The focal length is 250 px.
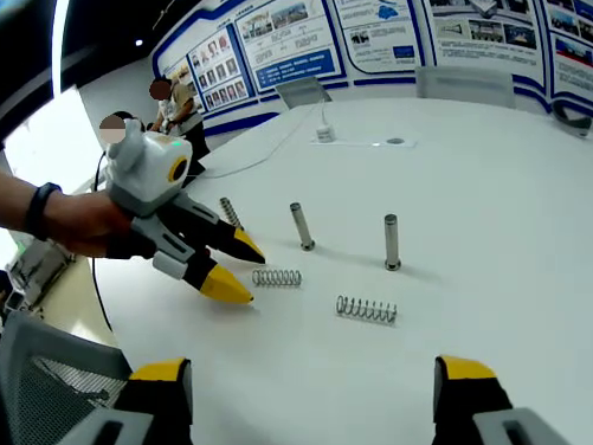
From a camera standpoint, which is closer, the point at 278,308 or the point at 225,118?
the point at 278,308

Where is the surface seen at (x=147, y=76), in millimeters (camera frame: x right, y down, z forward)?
(-2894, -2869, 3553)

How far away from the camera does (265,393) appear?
158mm

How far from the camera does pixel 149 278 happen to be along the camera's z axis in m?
0.335

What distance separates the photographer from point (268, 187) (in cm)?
45.6

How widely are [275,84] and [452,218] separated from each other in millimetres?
2812

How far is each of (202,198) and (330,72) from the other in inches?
85.41

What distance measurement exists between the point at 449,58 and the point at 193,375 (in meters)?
2.267

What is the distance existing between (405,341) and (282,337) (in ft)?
0.339

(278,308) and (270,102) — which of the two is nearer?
(278,308)

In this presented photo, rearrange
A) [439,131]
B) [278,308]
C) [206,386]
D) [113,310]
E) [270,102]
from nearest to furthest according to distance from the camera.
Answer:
[206,386], [278,308], [113,310], [439,131], [270,102]

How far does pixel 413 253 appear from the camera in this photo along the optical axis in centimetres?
23.2

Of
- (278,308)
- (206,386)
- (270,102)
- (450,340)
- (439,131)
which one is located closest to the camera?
(450,340)

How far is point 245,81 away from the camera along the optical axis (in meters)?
2.722

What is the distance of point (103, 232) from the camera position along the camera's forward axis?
7.20 inches

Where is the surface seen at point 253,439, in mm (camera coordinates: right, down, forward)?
(-35, 155, 127)

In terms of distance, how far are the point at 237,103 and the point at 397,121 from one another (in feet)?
9.749

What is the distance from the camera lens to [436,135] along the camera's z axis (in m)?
0.477

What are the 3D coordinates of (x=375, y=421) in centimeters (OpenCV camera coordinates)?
(5.0, 13.1, 11.9)

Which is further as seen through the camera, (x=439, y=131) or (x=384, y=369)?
(x=439, y=131)

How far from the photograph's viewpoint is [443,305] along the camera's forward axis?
0.174m

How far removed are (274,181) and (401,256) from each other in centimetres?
30.1

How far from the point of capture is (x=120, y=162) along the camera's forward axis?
0.164m
